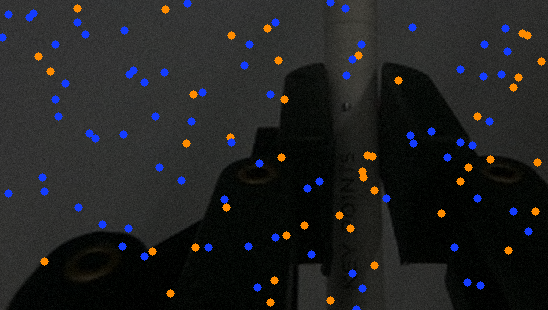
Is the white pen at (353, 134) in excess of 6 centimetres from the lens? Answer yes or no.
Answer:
Yes.
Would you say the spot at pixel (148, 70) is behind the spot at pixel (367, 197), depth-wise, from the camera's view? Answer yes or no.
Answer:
Yes.
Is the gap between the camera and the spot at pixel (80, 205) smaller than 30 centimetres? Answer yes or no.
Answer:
Yes.
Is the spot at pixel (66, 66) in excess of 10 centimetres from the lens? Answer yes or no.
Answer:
Yes.
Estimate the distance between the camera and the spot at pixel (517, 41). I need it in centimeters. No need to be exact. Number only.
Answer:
25
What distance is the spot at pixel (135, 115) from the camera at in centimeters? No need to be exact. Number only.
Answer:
23
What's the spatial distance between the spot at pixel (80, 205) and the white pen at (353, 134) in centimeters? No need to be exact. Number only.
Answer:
16
